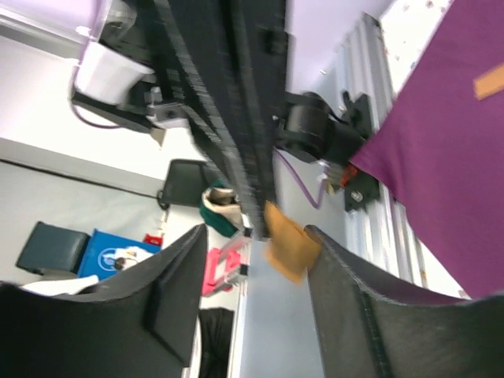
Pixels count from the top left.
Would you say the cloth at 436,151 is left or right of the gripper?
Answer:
Right
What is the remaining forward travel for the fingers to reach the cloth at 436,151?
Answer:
18.3 cm
